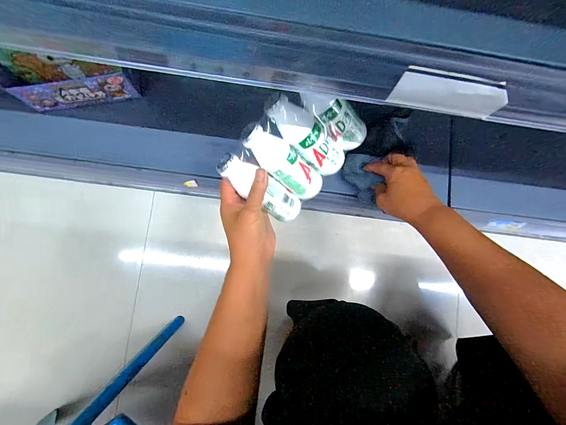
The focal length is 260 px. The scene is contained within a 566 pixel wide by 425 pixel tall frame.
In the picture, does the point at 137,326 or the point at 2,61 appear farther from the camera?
the point at 137,326

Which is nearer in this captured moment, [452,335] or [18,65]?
[18,65]

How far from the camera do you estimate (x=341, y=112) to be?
0.352m

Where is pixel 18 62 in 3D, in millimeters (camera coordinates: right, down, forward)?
(-419, -238, 406)

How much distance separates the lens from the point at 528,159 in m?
0.581

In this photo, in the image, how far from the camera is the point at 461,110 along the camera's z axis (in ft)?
0.752

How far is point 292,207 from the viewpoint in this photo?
1.332ft

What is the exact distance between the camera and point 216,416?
28.9 cm

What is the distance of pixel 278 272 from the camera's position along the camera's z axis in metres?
0.651

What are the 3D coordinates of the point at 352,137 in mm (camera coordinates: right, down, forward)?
(103, -112, 383)

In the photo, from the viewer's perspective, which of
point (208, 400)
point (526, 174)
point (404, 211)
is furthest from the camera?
point (526, 174)

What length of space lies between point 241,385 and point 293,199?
25.9 centimetres

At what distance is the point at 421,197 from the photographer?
1.213ft

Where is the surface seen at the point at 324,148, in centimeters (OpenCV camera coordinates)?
(6.0, -9.3, 36.9)

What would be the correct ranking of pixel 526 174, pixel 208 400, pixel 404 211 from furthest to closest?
pixel 526 174, pixel 404 211, pixel 208 400

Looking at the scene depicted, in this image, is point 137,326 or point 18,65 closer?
point 18,65

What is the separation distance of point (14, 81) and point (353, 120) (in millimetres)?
546

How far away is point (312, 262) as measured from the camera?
2.216 feet

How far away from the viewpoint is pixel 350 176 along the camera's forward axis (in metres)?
0.484

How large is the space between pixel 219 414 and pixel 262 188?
27.1 centimetres

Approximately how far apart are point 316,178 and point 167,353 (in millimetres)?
533

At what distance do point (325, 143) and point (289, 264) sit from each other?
0.379 metres

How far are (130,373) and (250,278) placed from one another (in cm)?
32.3
